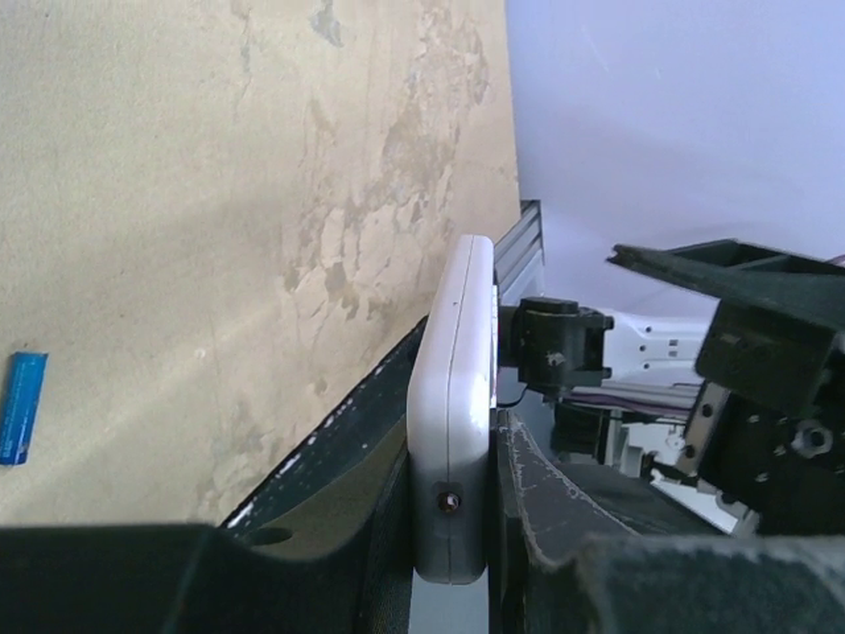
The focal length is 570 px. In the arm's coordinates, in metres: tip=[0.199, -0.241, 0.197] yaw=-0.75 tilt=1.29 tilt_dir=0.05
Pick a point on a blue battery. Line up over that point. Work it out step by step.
Blue battery: pixel (28, 362)
Going straight down, the gripper lands at: (32, 366)
Gap right in the picture ≈ -0.001 m
Gap up in the picture ≈ 0.002 m
Picture right, in the arm's axes = (cos(yaw), sin(yaw)) = (cos(-0.75), sin(-0.75)) = (0.732, -0.682)
Picture up, in the arm's axes = (-sin(yaw), cos(yaw)) = (0.682, 0.732)
Move = gap right × picture right + gap up × picture up = -0.001 × (0.732, -0.682) + 0.002 × (0.682, 0.732) = (0.001, 0.002) m
Target = tip + move = (0.199, -0.241) + (0.001, 0.002) = (0.200, -0.239) m
Distance to move = √(0.001² + 0.002²) = 0.002 m
Lined up before moving (within 0.02 m)? 0.002 < 0.02, so yes
